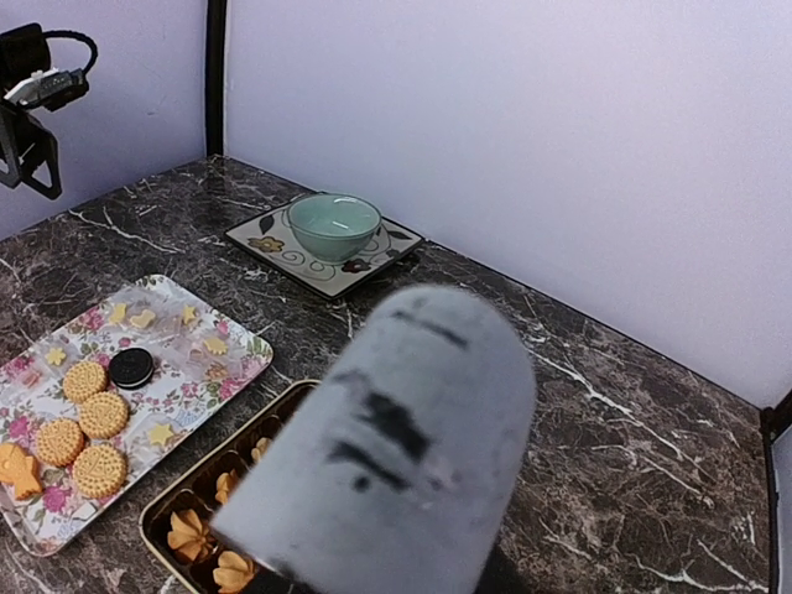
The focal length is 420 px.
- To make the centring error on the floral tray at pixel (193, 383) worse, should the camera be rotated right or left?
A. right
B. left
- A
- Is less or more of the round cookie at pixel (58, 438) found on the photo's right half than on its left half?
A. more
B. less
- B
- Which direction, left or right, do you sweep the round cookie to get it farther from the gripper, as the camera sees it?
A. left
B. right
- A
